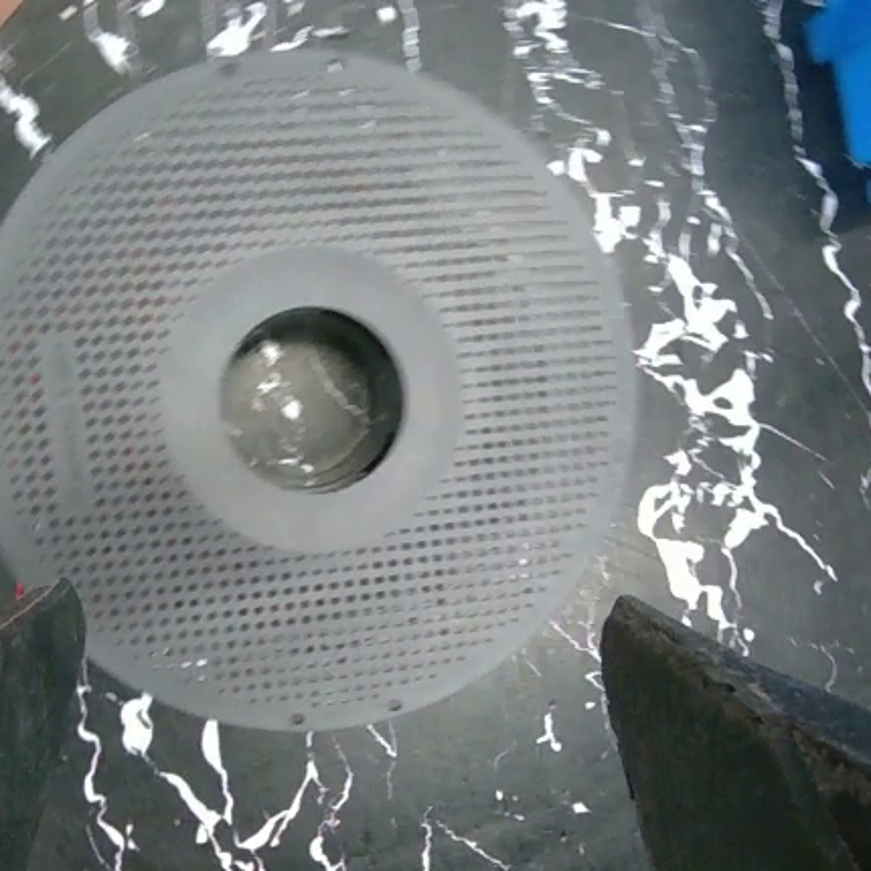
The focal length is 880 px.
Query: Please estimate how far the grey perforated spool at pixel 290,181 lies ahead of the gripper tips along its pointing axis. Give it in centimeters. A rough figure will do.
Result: 15 centimeters from the fingertips.
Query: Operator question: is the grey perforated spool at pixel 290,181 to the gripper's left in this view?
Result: Yep.
